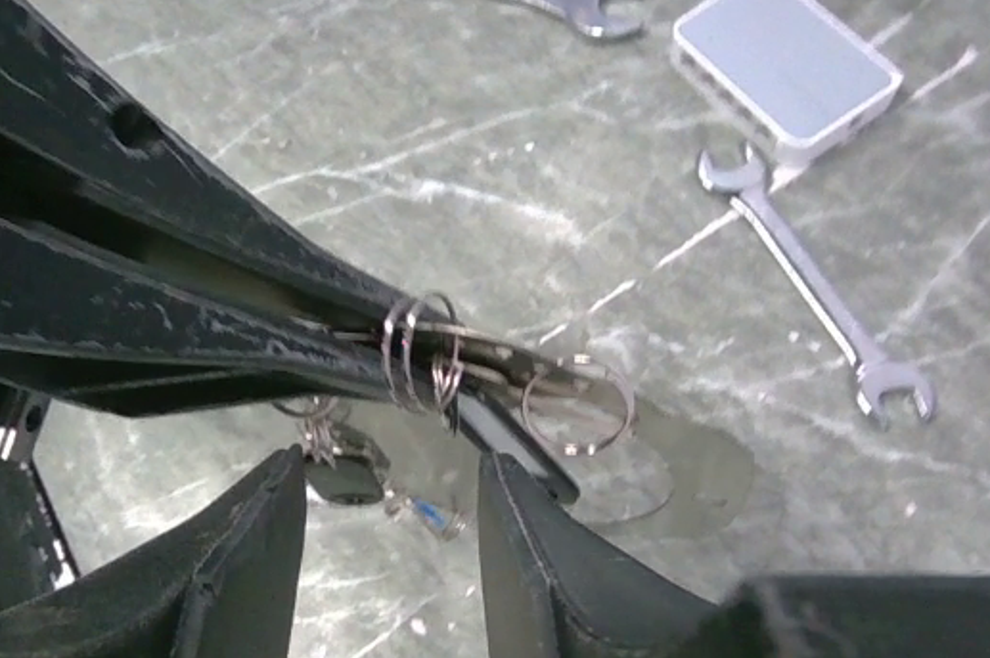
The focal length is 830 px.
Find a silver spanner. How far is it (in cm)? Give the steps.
Pixel: (885, 375)
Edges: (724, 168), (893, 393)
Apparent size = sqrt((893 - 724)^2 + (393 - 168)^2) = 281 px
Physical size: about 14.1 cm
Depth = focal length * physical size / apparent size = 830 * 14.1 / 281 = 41.6 cm
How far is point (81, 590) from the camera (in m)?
0.088
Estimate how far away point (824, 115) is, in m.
0.418
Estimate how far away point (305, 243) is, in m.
0.155
